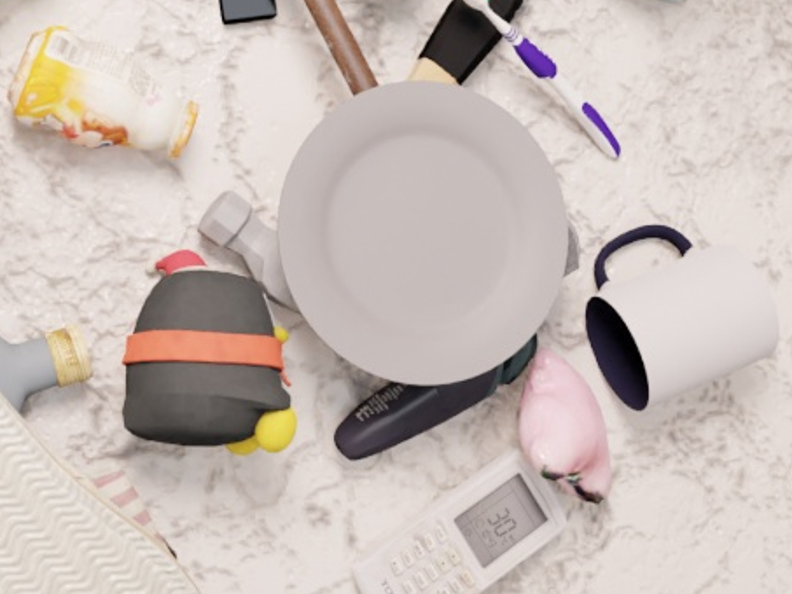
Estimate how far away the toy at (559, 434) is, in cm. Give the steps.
Opposite edges: (553, 350), (572, 491)
Actual size parallel to the image plane ≈ 8.9 cm
Size in the image = √((572 − 553)² + (491 − 350)²) = 142 px
Focal length ≈ 1600 px
Depth = focal length × actual size / size in the image = 1600 × 8.9 / 142 = 100.3 cm
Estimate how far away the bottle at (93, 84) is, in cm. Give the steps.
Opposite edges: (18, 65), (194, 129)
Actual size parallel to the image plane ≈ 11.2 cm
Size in the image = √((194 − 18)² + (129 − 65)²) = 187 px
Depth = focal length × actual size / size in the image = 1600 × 11.2 / 187 = 95.8 cm
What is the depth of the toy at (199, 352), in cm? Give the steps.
Opposite edges: (193, 251), (193, 447)
Actual size parallel to the image plane ≈ 11.5 cm
Size in the image = 447 − 251 = 196 px
Depth = focal length × actual size / size in the image = 1600 × 11.5 / 196 = 93.9 cm
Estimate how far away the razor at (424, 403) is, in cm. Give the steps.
Opposite edges: (334, 441), (537, 344)
Actual size parallel to the image plane ≈ 14.1 cm
Size in the image = √((537 − 334)² + (441 − 344)²) = 225 px
Depth = focal length × actual size / size in the image = 1600 × 14.1 / 225 = 100.3 cm
